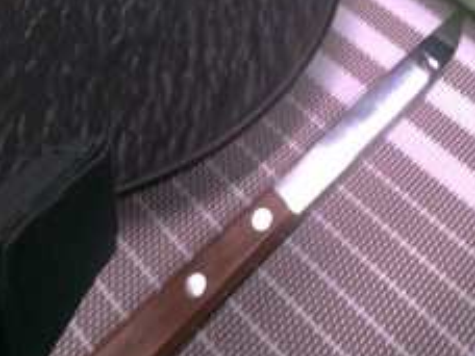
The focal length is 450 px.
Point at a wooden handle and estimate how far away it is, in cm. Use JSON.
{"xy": [142, 342], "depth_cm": 13.0}
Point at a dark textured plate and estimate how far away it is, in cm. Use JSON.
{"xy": [57, 9], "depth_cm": 17.5}
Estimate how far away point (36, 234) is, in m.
0.06
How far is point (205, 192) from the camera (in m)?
0.15
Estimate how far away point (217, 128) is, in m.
0.14
